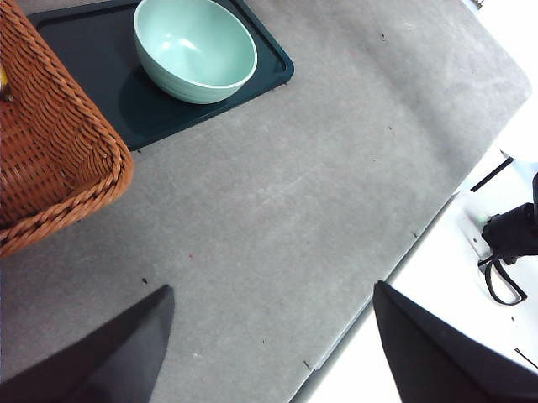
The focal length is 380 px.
Suppose a robot drags the basket seen at (65, 164) a little to the left. Relative to the image, is that toward the centre or away from the centre?
Answer:
Away from the centre
Which side edge of the image is the banana seen at (6, 96) close to, right or left?
Answer:
Left
Which way should the basket seen at (65, 164) slide to get farther from the centre of the photo, right or left?
Answer:
Left
If something struck the banana seen at (6, 96) on its right as seen in the photo, would the banana seen at (6, 96) move toward the middle or the edge of the frame?
Answer:
The edge
